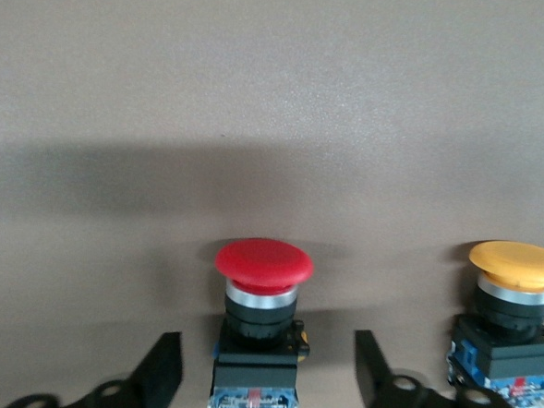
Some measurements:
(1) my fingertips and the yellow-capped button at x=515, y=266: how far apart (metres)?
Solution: 0.111 metres
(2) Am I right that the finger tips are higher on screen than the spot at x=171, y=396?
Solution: yes
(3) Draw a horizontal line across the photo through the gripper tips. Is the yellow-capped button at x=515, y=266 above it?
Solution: yes
